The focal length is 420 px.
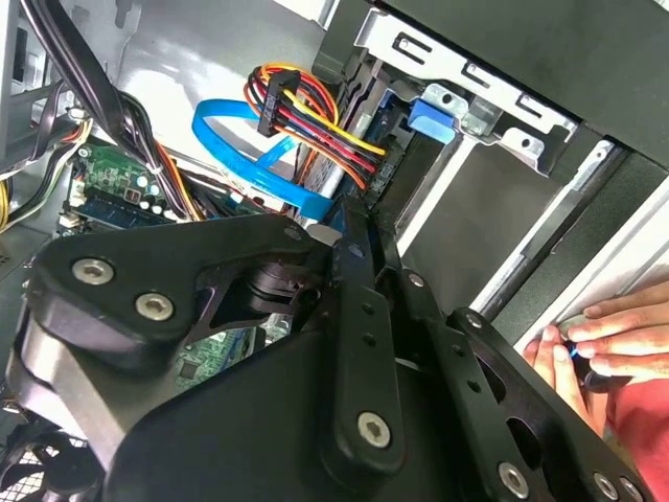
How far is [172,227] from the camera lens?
8.9cm

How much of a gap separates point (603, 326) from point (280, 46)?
364mm

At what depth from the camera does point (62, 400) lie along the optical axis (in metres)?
0.068

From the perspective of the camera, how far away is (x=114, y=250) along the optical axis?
75 mm

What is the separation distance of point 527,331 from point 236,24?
252 millimetres

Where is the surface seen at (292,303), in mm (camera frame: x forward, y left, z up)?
(112, 11, -15)

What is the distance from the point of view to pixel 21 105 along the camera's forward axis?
0.674ft

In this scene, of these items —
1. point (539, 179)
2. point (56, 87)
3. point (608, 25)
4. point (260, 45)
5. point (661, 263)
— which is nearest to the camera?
point (608, 25)

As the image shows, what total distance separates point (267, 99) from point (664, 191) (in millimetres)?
359

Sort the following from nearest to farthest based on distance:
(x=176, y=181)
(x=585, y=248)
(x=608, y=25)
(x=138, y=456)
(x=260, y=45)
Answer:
1. (x=138, y=456)
2. (x=608, y=25)
3. (x=585, y=248)
4. (x=176, y=181)
5. (x=260, y=45)

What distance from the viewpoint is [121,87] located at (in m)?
0.287

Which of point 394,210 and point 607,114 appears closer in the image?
point 607,114

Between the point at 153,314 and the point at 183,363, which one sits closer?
the point at 153,314

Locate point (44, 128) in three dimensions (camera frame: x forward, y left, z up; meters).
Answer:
(0.218, 0.153, 0.064)

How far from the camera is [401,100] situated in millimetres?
157

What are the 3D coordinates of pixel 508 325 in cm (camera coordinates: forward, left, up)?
(17.8, -7.6, -3.3)

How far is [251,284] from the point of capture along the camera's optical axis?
0.107 meters

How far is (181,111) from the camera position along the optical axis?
0.297 meters

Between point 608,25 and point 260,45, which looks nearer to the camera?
point 608,25

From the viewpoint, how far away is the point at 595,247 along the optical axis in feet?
0.527

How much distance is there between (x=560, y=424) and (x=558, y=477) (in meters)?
0.011

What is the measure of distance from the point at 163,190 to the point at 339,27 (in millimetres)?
166

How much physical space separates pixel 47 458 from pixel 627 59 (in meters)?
0.441
